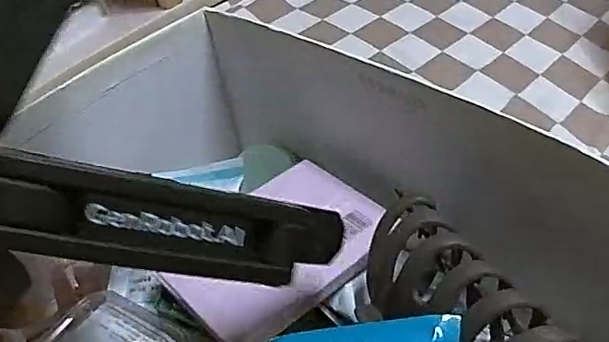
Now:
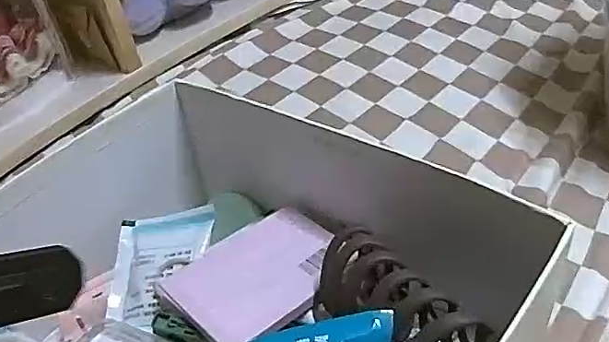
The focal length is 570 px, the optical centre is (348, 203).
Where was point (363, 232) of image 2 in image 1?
[425, 205]
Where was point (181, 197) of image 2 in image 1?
[207, 147]
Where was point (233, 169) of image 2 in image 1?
[272, 116]
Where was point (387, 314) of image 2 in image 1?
[452, 322]
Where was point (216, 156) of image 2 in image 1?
[253, 100]
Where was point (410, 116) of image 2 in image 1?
[481, 67]
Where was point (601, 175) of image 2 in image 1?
out of view
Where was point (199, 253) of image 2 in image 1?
hidden
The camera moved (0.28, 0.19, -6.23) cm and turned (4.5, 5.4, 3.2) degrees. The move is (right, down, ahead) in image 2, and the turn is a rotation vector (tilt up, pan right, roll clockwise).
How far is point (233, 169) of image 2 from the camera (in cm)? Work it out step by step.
In image 1: (272, 116)
Lens distortion: small
With the camera's turn undone = (272, 116) rotated by (-4.5, -5.4, -3.2) degrees = (214, 166)
Shift in x = 214 − 233 = -19 px
Pixels from centre = 214 − 348 = -134 px
Depth = (focal length × move right − pixels from centre × move ahead) ÷ shift = (570 × 0.28 − (-134) × (-6.23)) ÷ (-19) = (159.6 − 834.82) ÷ (-19) = -675.22 ÷ (-19) = 35.5 cm
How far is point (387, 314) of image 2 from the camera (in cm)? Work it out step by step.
In image 1: (452, 322)
Lens distortion: small
With the camera's turn undone = (452, 322) rotated by (-4.5, -5.4, -3.2) degrees = (406, 363)
Shift in y = 363 − 314 = 49 px
Pixels from centre = 363 − 203 = 160 px
Depth = (focal length × move down − pixels from centre × move ahead) ÷ shift = (570 × 0.19 − 160 × (-6.23)) ÷ 49 = (108.3 − (-996.8)) ÷ 49 = 1105.1 ÷ 49 = 22.6 cm
